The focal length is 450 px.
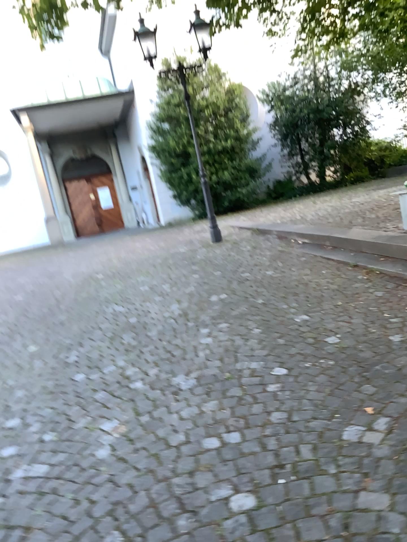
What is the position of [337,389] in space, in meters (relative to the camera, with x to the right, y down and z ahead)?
(0.71, 0.66, 2.40)

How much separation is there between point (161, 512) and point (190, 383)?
3.45ft

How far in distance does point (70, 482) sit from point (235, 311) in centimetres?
216

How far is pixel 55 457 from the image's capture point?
90.4 inches

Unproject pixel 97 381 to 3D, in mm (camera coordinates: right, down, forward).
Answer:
(-712, 788, 3076)

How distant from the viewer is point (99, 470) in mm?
2125

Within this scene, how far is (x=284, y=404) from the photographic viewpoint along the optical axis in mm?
2361

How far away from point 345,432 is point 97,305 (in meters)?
3.46

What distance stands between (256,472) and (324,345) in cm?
128

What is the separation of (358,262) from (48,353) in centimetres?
311

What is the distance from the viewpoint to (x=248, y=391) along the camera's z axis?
8.41 feet

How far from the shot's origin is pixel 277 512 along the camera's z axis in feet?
5.48

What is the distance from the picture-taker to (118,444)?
2293 mm

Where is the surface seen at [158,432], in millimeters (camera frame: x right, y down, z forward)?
(-224, 859, 2334)

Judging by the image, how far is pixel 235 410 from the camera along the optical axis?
94.3 inches

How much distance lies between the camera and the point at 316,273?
467cm

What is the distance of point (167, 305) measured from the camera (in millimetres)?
4488

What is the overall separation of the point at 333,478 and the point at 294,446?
0.84ft
